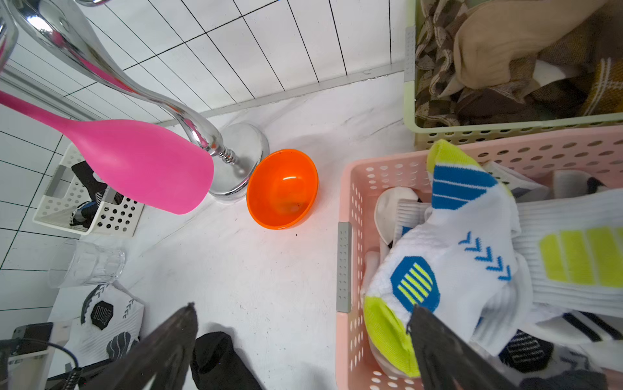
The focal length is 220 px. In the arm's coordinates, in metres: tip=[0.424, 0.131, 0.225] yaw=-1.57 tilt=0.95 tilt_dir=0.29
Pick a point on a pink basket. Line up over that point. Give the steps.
Pink basket: at (381, 176)
Where the gripper would land: (357, 310)
Gap right in the picture ≈ 0.040 m
Gap up in the picture ≈ 0.135 m
Picture right, in the arm's axes = (cos(yaw), sin(yaw)) = (cos(-1.57), sin(-1.57)) = (0.001, -1.000)
Picture up, in the arm's axes = (-sin(yaw), cos(yaw)) = (1.000, 0.001)
Move = gap right × picture right + gap up × picture up = 0.040 × (0.001, -1.000) + 0.135 × (1.000, 0.001) = (0.135, -0.040) m
Goal = tip + move = (0.424, 0.131) + (0.135, -0.040) = (0.559, 0.091) m
Distance to move = √(0.135² + (-0.040)²) = 0.141 m
Lined up already (within 0.02 m)? 0.141 ≥ 0.02, so no
